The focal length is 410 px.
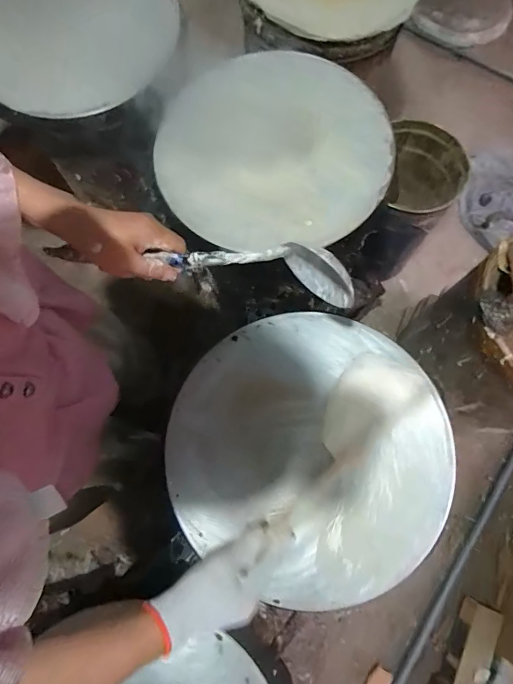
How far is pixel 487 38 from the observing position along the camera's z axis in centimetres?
173.8

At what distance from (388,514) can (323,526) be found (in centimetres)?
8.8

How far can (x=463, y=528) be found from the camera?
1.263 meters

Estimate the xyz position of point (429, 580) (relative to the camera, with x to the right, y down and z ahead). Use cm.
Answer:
(51.8, 71.4, 121.8)

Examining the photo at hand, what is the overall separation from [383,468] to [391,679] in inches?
38.70

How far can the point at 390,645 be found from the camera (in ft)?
3.807

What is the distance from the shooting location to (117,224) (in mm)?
404

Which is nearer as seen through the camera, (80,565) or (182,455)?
(182,455)

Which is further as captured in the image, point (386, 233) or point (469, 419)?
point (386, 233)

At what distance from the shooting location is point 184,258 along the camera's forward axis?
43.7cm

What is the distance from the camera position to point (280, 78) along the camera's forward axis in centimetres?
70.5

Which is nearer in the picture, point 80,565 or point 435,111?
point 80,565

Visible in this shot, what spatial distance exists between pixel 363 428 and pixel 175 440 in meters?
0.263

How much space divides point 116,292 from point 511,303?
1.103m

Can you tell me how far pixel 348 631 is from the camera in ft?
3.843

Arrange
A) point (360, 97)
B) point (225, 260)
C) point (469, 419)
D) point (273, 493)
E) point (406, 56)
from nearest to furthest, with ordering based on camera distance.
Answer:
point (225, 260) < point (273, 493) < point (360, 97) < point (469, 419) < point (406, 56)

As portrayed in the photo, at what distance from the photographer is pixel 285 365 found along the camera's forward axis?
1.952ft

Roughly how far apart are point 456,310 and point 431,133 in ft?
2.000

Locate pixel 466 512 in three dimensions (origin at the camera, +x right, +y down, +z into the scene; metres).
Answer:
(0.657, 0.534, 1.275)

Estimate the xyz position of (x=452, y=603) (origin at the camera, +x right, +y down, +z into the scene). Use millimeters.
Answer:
(569, 761, 1185)

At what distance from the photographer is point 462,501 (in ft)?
4.227

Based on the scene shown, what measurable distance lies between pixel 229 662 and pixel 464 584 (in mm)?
997

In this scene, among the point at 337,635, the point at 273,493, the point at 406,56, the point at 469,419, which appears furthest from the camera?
the point at 406,56
